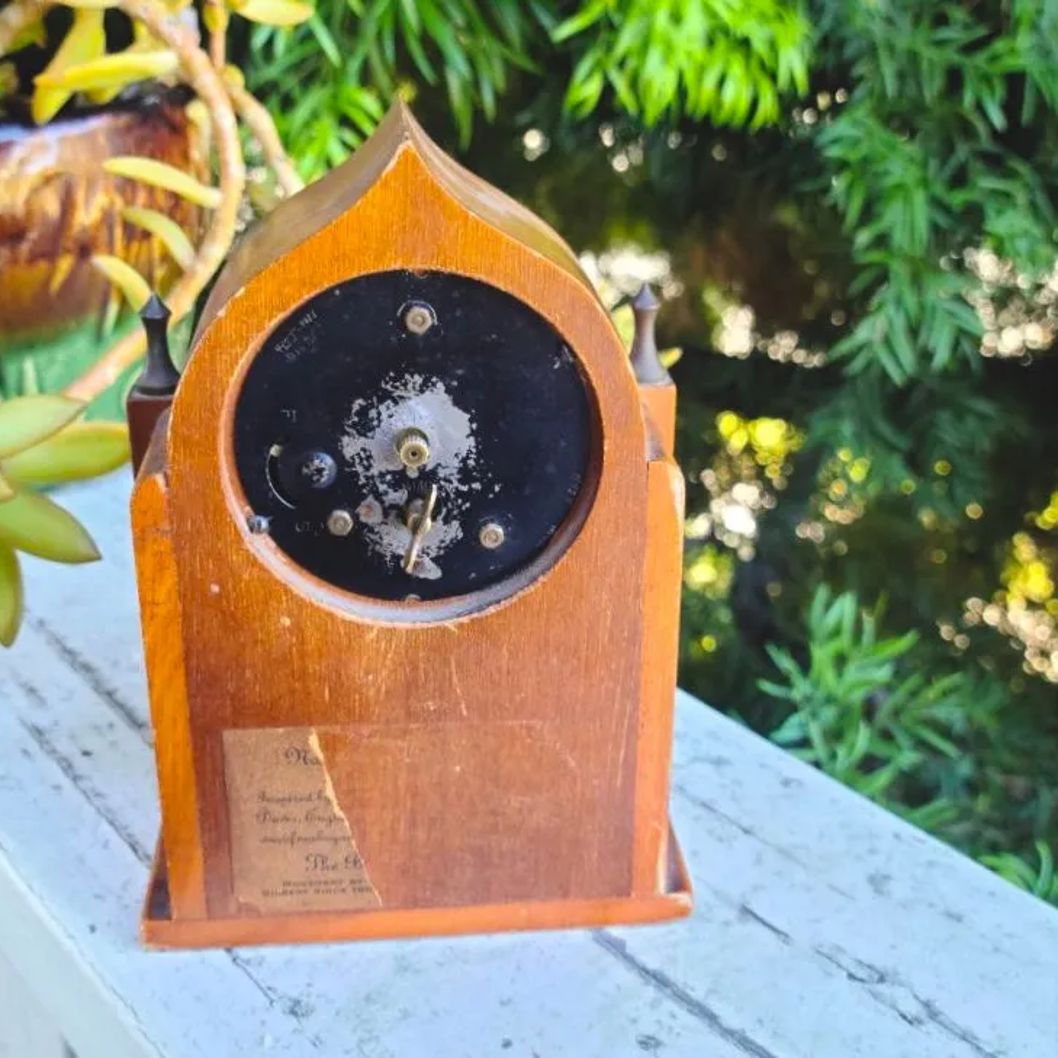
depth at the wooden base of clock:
468 mm
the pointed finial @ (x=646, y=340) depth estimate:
461 mm
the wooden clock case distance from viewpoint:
445 mm
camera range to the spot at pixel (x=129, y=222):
619 mm
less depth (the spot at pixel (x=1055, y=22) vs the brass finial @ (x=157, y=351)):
the brass finial @ (x=157, y=351)
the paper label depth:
456 mm
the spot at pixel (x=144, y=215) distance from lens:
616 mm
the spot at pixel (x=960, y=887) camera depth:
489 mm
